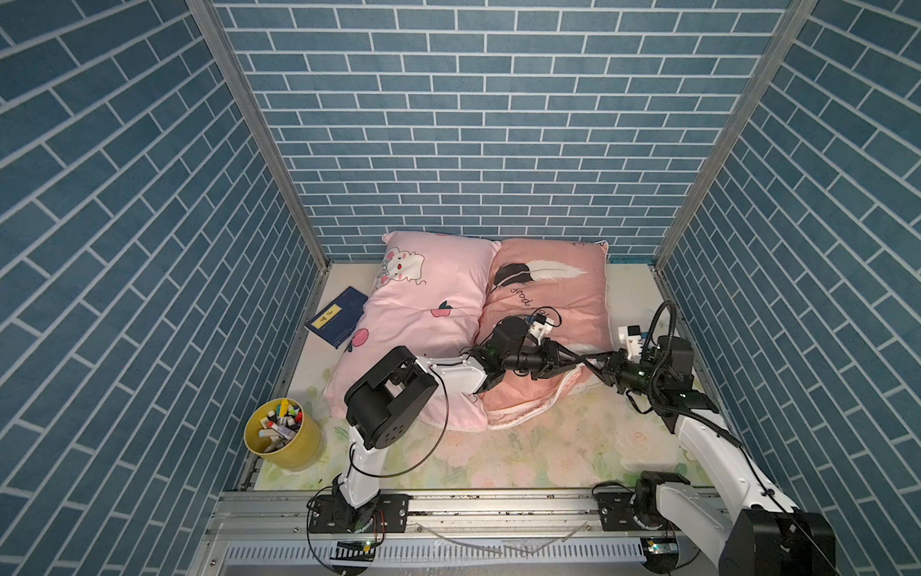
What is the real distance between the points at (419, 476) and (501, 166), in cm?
82.4
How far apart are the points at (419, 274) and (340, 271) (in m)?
0.358
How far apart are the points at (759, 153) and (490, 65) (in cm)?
66.6
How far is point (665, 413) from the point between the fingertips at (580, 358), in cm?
22.8
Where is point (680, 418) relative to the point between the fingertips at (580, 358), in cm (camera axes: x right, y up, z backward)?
9.8, -5.7, 23.1
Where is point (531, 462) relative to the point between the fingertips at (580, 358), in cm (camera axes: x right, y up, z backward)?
-11.3, -24.2, -0.6
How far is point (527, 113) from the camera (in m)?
0.886
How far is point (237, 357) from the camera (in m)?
0.826
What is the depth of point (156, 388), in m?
0.616
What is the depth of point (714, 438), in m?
0.530
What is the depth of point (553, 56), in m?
0.791
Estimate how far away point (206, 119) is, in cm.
74.5
